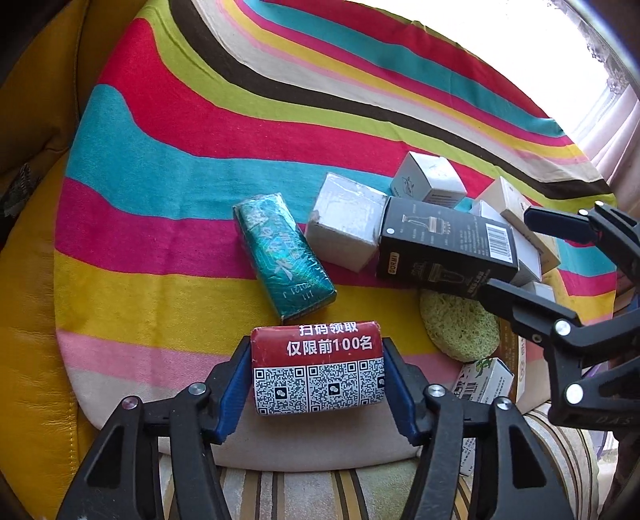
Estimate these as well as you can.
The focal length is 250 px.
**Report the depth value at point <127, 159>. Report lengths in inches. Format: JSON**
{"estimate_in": 4.7}

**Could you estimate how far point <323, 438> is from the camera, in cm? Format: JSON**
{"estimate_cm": 11.4}

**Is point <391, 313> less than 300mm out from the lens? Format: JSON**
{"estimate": true}

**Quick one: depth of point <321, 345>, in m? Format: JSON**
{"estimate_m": 0.099}

